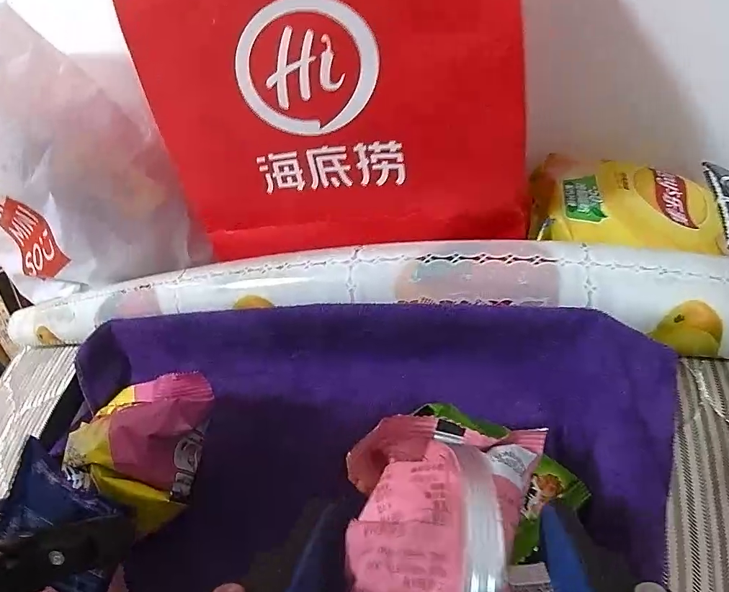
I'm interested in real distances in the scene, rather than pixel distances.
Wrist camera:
Between pixel (482, 74) and pixel (460, 182), how far is it?
0.064 meters
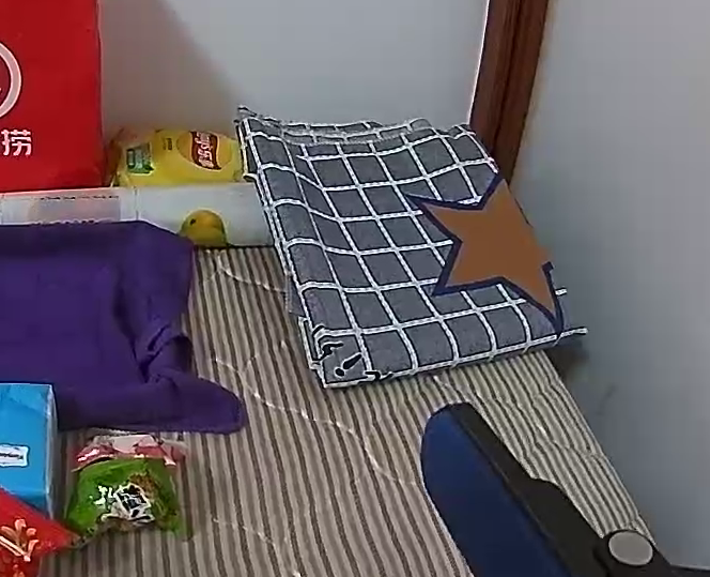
Between pixel (606, 511) and pixel (381, 394), how far is it?
0.203 meters
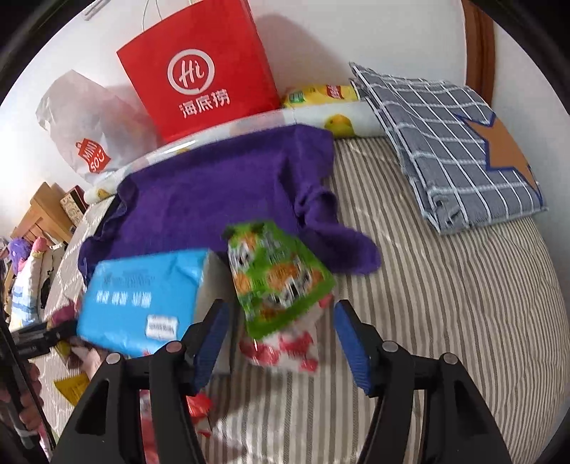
Between pixel (324, 67) and pixel (233, 106), how far is it?
0.209 meters
